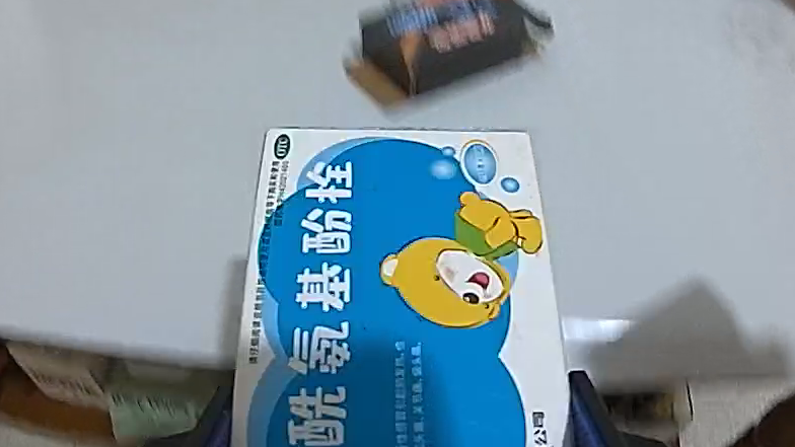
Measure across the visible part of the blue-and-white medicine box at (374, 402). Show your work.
Actual size: about 5.8 cm
Opposite edges: (233, 402), (568, 402)
Apparent size = 568 - 233 = 335 px
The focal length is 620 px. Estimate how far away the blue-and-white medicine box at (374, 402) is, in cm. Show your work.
Distance from the camera = focal length * actual size / apparent size = 620 * 5.8 / 335 = 10.7 cm
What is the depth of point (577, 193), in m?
0.261
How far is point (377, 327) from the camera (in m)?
0.110
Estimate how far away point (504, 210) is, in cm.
12.7
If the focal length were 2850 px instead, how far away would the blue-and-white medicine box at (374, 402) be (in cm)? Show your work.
Distance from the camera = focal length * actual size / apparent size = 2850 * 5.8 / 335 = 49.3 cm
